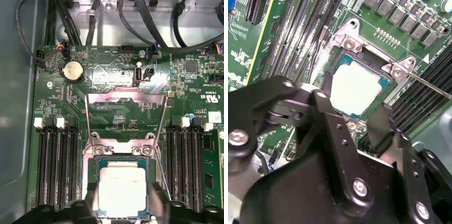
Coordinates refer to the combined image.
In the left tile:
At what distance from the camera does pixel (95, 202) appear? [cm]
13.0 cm
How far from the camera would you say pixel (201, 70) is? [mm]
194 mm
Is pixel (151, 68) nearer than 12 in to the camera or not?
Yes
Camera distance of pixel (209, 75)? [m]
0.193 m
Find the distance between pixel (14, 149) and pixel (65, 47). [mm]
104 mm
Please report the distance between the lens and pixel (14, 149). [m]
0.158 m
